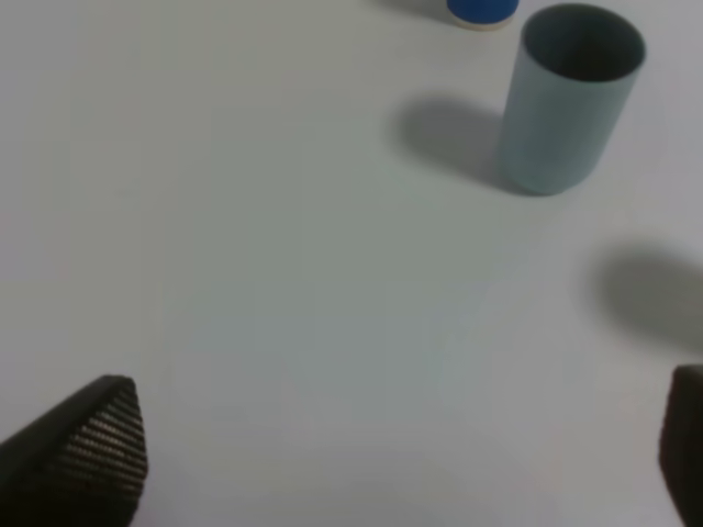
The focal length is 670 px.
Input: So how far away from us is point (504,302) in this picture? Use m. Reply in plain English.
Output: The camera is 0.397 m from point (504,302).
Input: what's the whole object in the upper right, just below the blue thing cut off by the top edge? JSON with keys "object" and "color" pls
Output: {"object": "cup", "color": "grey-blue"}
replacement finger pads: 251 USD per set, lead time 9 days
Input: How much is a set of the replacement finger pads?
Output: 251 USD per set
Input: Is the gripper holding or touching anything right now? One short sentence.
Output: No, there's nothing between the fingers.
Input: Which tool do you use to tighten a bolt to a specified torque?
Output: A torque wrench
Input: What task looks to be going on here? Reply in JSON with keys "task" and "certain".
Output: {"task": "possibly approaching a cup on the table to pick it up", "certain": false}
